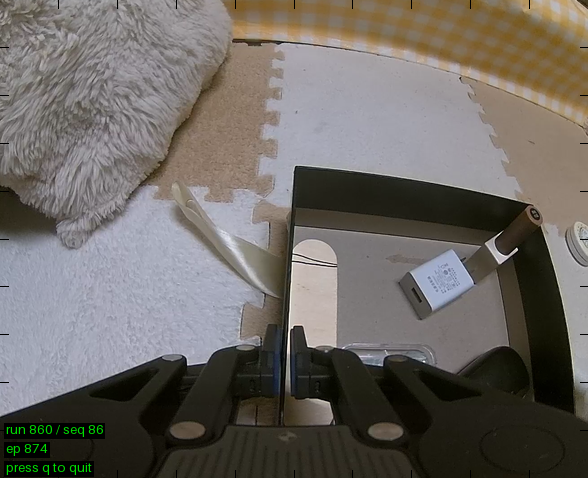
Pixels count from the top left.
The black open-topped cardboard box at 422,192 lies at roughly 8.7 inches from the camera.
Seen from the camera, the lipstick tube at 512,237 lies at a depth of 8.2 inches.
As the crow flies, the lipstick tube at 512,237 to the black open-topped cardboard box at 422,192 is 3.1 inches.
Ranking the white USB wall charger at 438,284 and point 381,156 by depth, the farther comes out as point 381,156.
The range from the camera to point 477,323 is 9.1 inches.
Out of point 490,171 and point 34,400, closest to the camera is point 34,400.
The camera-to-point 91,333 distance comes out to 8.0 inches.
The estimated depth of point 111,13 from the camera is 6.8 inches.
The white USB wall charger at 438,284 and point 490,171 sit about 7.6 inches from each other.
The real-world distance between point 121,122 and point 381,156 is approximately 9.4 inches.
